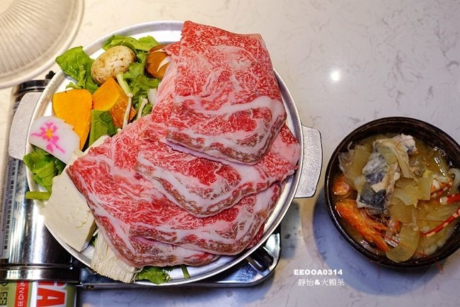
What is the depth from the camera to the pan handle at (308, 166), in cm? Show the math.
Edge pixels: (313, 128), (306, 198)
Actual span parallel to the image plane ~ 5.8 cm
Apparent span = sqrt((313 - 306)**2 + (198 - 128)**2) = 70 px
Focal length ~ 550 px
Distance = focal length * actual span / apparent span = 550 * 5.8 / 70 = 45.6 cm
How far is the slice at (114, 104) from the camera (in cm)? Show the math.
Edge pixels: (100, 86), (130, 120)
Actual span parallel to the image plane ~ 4.0 cm
Apparent span = sqrt((130 - 100)**2 + (120 - 86)**2) = 45 px
Distance = focal length * actual span / apparent span = 550 * 4.0 / 45 = 48.9 cm
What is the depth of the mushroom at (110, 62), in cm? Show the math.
Edge pixels: (90, 74), (134, 52)
Actual span parallel to the image plane ~ 4.3 cm
Apparent span = sqrt((134 - 90)**2 + (74 - 52)**2) = 49 px
Distance = focal length * actual span / apparent span = 550 * 4.3 / 49 = 48.3 cm
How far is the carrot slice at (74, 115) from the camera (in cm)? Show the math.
Edge pixels: (80, 89), (80, 149)
Actual span parallel to the image plane ~ 5.2 cm
Apparent span = 149 - 89 = 60 px
Distance = focal length * actual span / apparent span = 550 * 5.2 / 60 = 47.7 cm
